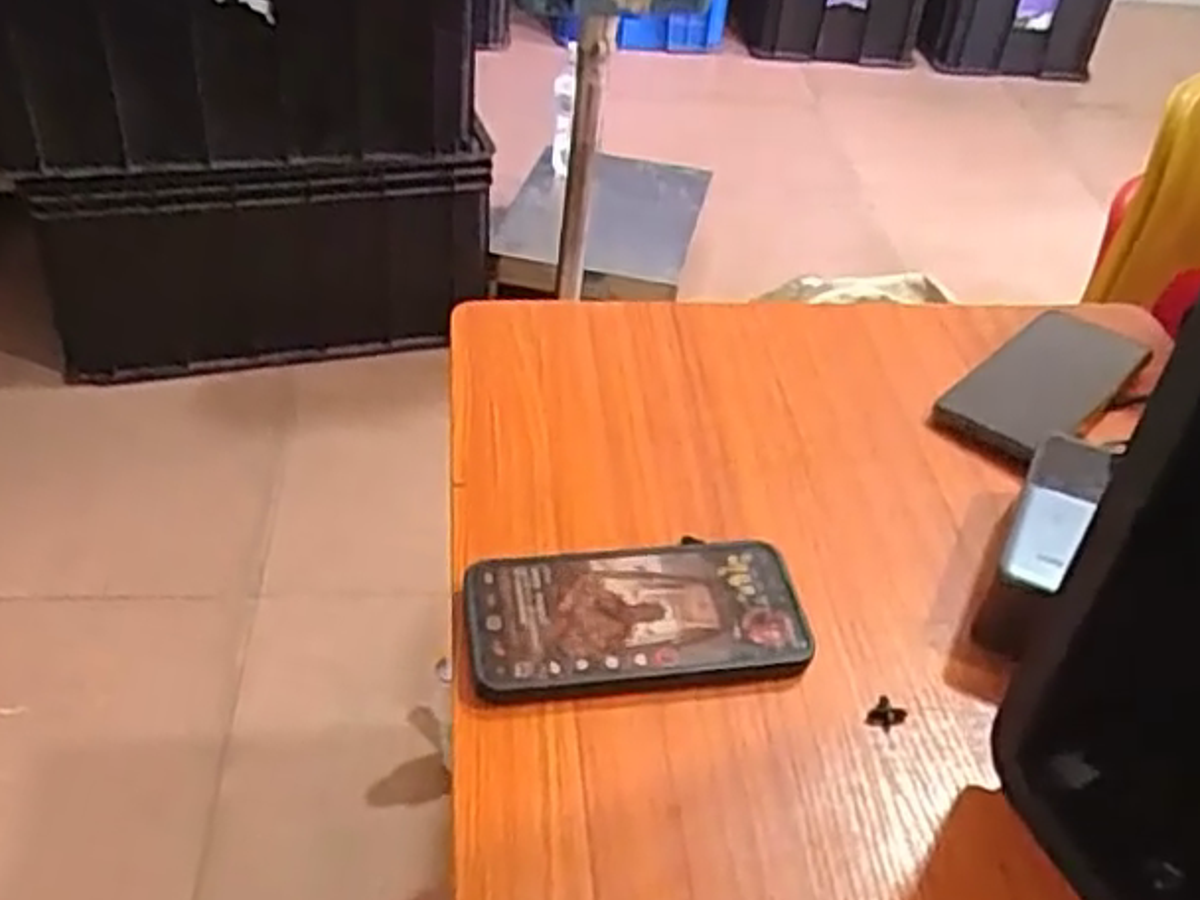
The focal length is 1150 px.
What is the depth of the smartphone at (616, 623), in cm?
55.5
